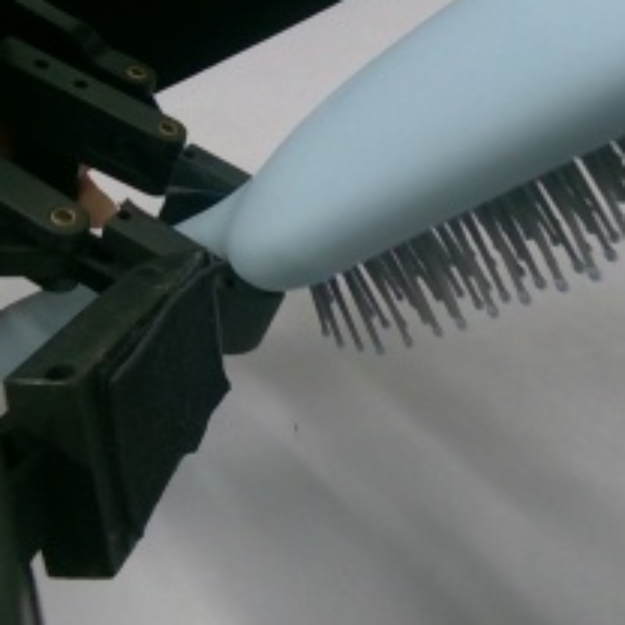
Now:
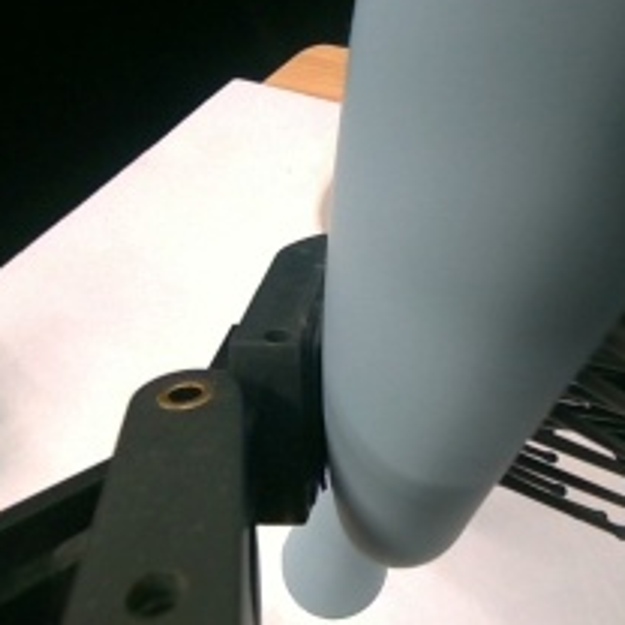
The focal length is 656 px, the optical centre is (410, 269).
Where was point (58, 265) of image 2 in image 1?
[254, 65]
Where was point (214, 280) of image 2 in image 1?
hidden
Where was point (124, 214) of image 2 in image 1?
[324, 33]
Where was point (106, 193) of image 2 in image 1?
[303, 23]
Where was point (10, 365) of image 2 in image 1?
[204, 126]
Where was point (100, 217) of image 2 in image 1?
[298, 36]
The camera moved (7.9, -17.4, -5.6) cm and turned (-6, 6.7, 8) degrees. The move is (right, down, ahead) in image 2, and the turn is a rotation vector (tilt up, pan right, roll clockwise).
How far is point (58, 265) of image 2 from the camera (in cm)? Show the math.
In image 1: (254, 65)
Lens distortion: small
Without the rotation = (254, 65) rotated by (6, -6.7, -8) degrees = (128, 9)
Disparity in y = 9 - 265 = -256 px
Pixels from centre = 9 - 269 = -260 px
Depth = (focal length * move down - pixels from centre * move ahead) / disparity = (656 * (-17.4) - (-260) * (-5.6)) / (-256) = (-11414.4 - 1456) / (-256) = -12870.4 / (-256) = 50.3 cm
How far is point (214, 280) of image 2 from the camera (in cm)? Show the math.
In image 1: hidden, so can't triangulate
Depth by eye ≈ 44.0 cm
